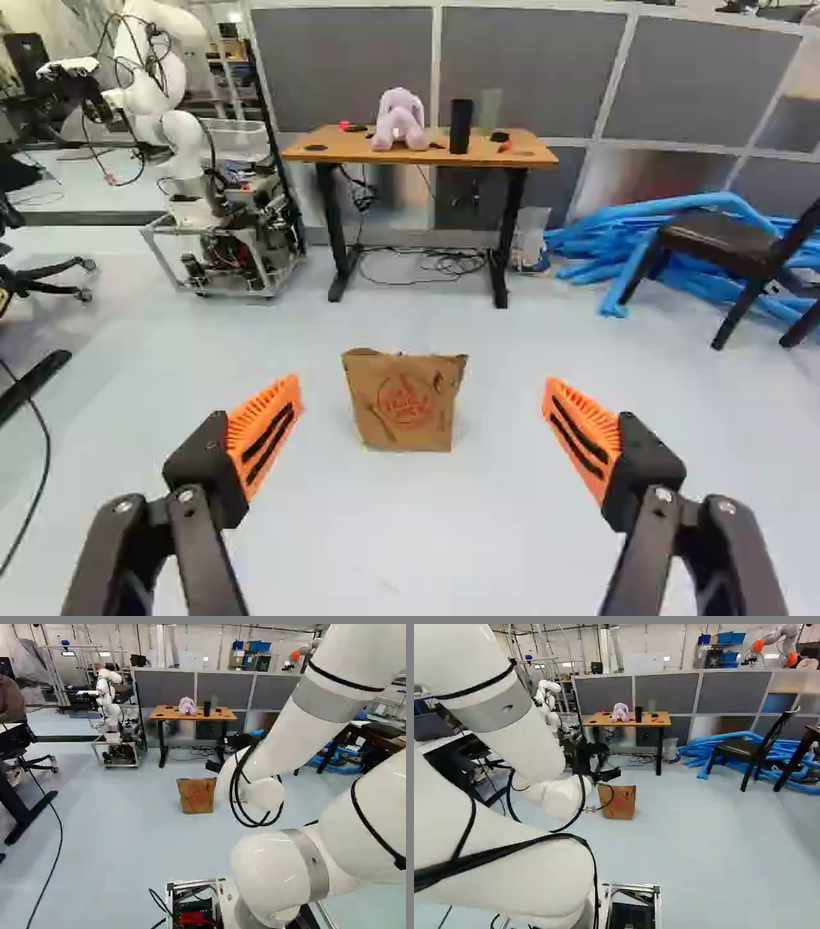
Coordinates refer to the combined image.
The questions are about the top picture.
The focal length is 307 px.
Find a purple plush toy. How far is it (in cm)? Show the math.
Location: (400, 116)
Edges: (398, 87), (400, 141)
Apparent span = √((400 - 398)² + (141 - 87)²) = 54 px
True span ≈ 20.7 cm
Distance from the camera = focal length · true span / apparent span = 307 · 20.7 / 54 = 117.7 cm
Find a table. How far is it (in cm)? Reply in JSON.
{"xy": [347, 152], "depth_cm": 110.7}
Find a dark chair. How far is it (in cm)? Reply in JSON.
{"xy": [735, 244], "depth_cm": 118.0}
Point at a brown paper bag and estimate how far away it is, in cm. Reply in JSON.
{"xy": [408, 403], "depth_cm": 93.4}
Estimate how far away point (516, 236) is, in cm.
167.3
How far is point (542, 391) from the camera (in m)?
1.19
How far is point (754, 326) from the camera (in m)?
1.45
